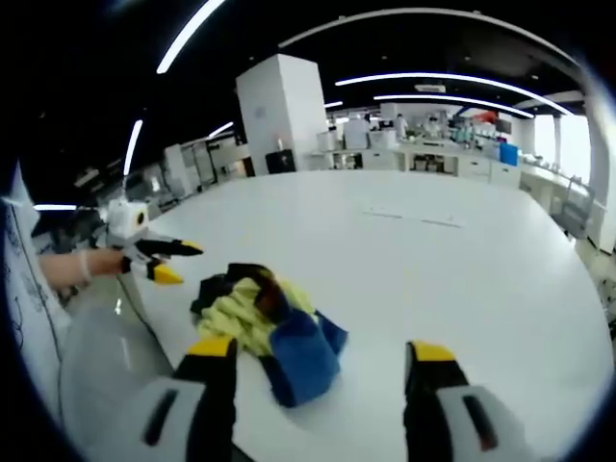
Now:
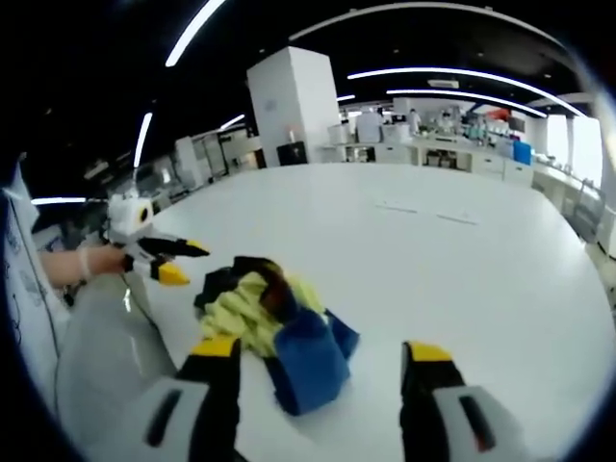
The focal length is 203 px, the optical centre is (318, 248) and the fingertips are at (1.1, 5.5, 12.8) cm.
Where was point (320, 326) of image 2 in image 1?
[311, 325]
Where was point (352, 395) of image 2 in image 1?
[343, 388]
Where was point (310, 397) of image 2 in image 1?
[304, 389]
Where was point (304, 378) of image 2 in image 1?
[299, 373]
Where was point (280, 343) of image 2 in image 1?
[274, 341]
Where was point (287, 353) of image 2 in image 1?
[281, 351]
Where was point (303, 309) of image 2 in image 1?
[295, 310]
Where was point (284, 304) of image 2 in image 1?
[277, 306]
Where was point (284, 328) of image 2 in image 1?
[277, 328]
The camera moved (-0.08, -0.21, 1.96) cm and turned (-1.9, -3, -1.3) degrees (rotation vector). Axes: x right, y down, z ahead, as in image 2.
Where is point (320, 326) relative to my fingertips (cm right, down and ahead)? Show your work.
Match in image 1: (311, 325)
Lens distortion: small
Without the rotation = (311, 325) rotated by (1.9, 3, 1.3) degrees = (320, 317)
Shift in y = 317 - 326 = -9 px, too small to triangulate
Depth ≈ 19.7 cm
Right of the camera ≈ 0.3 cm
Down from the camera ≈ 8.1 cm
From the fingertips = (right, down, depth) - fingertips = (0.3, 8.1, 19.7) - (1.1, 5.5, 12.8) = (-0.8, 2.6, 6.9) cm
If I closed now, would that point be between the fingertips? no
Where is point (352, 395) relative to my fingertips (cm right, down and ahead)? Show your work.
Match in image 1: (343, 388)
Lens distortion: too large to triangulate
Depth ≈ 16.4 cm
Right of the camera ≈ 3.5 cm
Down from the camera ≈ 14.9 cm
From the fingertips = (right, down, depth) - fingertips = (3.5, 14.9, 16.4) - (1.1, 5.5, 12.8) = (2.4, 9.4, 3.6) cm
If I closed now, would that point be between the fingertips? no
